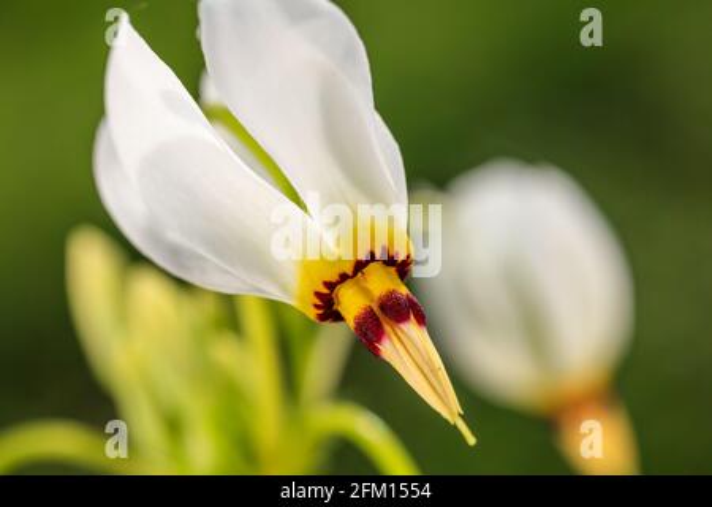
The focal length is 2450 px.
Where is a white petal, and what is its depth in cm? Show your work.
Pixel: (184, 181)
Opposite edges: (108, 67), (276, 298)
Span in the image = sqrt((276 - 108)^2 + (298 - 67)^2) = 286 px
True span ≈ 1.1 cm
Depth = focal length * true span / span in the image = 2450 * 1.1 / 286 = 9.4 cm
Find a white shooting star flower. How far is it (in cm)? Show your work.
Pixel: (535, 303)
Opposite edges: (484, 167), (602, 471)
Span in the image = sqrt((602 - 484)^2 + (471 - 167)^2) = 326 px
True span ≈ 2.0 cm
Depth = focal length * true span / span in the image = 2450 * 2.0 / 326 = 15.0 cm
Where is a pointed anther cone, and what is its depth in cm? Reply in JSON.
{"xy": [399, 336], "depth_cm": 9.7}
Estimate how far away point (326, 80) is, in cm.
9.4
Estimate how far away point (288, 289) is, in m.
0.098
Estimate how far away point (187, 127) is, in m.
0.094
